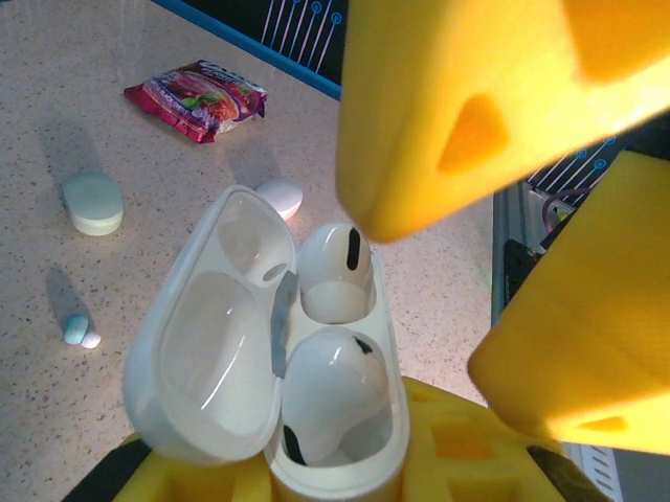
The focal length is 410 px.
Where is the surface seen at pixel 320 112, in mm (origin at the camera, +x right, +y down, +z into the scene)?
(-21, -210, 620)

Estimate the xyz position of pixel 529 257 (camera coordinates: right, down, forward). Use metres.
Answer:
(0.261, 0.010, 0.545)

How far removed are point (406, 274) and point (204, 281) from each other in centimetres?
40.2

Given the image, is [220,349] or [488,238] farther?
[488,238]

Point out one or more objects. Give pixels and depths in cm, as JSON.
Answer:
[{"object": "open charging case", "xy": [199, 356], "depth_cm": 5.3}]

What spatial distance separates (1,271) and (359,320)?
1.078 ft

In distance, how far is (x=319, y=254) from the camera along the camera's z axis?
0.08m

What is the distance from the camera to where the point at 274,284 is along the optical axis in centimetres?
7.5

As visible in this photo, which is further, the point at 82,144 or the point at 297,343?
the point at 82,144

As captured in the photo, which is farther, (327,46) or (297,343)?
(327,46)

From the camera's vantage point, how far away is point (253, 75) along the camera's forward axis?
61.9 centimetres

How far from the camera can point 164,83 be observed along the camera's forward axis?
1.481 feet

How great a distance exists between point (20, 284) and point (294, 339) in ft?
1.03

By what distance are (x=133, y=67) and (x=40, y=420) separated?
1.450ft

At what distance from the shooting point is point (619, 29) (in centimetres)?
3.1

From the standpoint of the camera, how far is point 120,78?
493 millimetres

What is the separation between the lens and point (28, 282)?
294mm

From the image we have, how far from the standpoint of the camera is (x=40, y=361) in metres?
0.26
